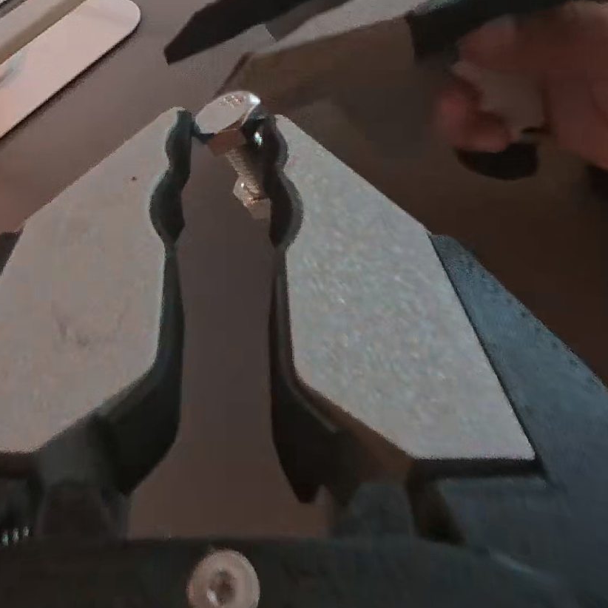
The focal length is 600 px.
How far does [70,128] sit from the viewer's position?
0.336 m

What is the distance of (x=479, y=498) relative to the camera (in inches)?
2.72

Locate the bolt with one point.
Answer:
[234, 140]

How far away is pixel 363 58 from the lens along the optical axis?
159 mm

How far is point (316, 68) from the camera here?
0.159m
